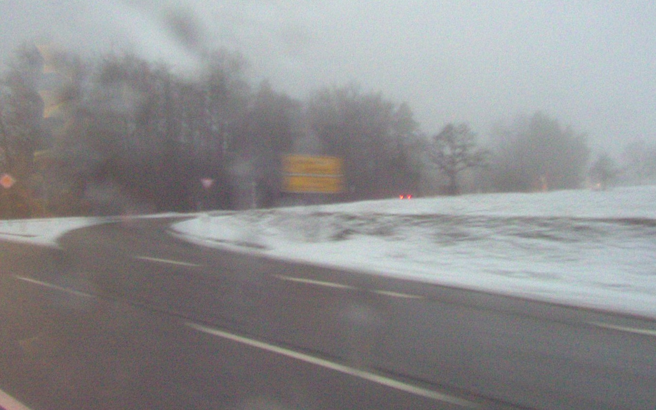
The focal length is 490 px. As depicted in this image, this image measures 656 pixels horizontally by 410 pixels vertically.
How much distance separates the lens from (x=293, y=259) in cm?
1392

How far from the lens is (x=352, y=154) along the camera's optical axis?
1831 centimetres

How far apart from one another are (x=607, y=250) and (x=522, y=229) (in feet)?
8.15

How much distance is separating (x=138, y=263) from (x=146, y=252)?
380 centimetres

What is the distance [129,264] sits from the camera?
12.4 meters

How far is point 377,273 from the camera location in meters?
11.0

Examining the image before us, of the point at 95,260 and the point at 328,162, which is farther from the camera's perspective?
the point at 328,162

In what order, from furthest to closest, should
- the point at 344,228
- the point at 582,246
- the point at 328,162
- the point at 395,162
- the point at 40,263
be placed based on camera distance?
the point at 395,162 > the point at 344,228 > the point at 328,162 > the point at 582,246 > the point at 40,263

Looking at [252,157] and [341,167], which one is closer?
[252,157]

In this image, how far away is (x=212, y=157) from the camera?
33593 millimetres

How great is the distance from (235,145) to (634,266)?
86.4ft

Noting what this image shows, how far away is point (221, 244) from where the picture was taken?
18.2 meters

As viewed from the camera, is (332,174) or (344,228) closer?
(332,174)

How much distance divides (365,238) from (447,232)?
3.15 m

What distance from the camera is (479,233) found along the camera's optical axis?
1553cm

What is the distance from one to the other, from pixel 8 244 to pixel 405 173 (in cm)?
4836

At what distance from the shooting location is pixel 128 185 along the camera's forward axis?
56.5 m

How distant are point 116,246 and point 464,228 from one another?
42.1 feet

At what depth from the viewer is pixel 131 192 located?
2222 inches

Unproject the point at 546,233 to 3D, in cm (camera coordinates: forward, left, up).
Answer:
(1423, -602, -76)

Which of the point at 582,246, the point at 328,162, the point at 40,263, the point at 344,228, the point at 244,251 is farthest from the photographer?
the point at 344,228

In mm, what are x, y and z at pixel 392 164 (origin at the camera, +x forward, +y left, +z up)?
(59763, -7704, 4805)

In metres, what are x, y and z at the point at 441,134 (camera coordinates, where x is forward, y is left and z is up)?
(64.58, -14.57, 8.90)
